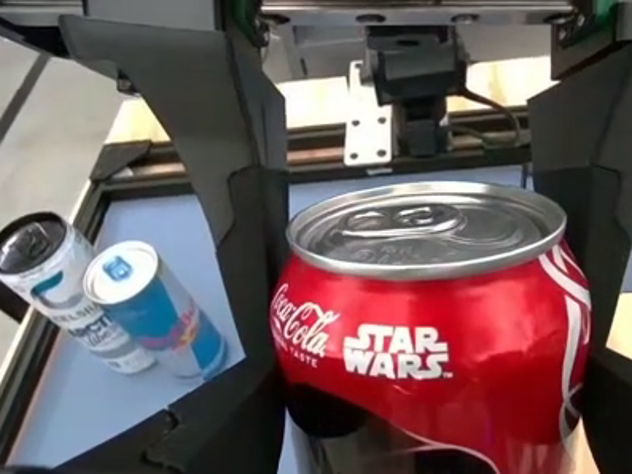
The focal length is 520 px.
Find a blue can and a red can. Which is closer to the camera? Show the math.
Blue can: pixel (131, 283), depth ≈ 34.6 cm
Red can: pixel (432, 299), depth ≈ 8.0 cm
Comparison: 8.0 < 34.6
Answer: red can
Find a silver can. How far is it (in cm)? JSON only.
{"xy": [39, 256], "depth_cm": 34.1}
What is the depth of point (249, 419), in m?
0.08
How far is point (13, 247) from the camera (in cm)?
34.9
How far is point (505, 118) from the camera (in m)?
0.59
